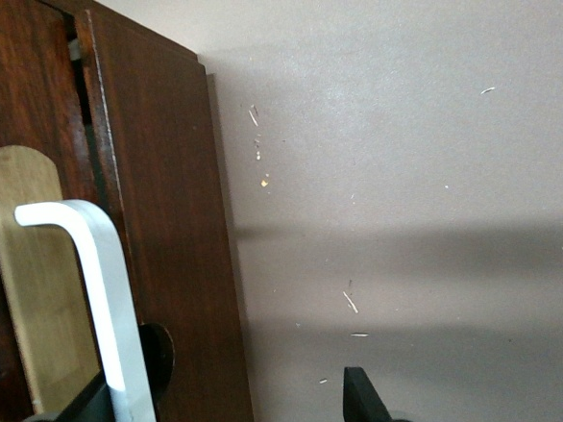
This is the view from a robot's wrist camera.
how much do i slide the jaws over and up or down so they're lined up on the white handle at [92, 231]
No need to be exact. 4 centimetres left, 7 centimetres up
Depth reading at the white handle? No need to be exact. about 12 centimetres
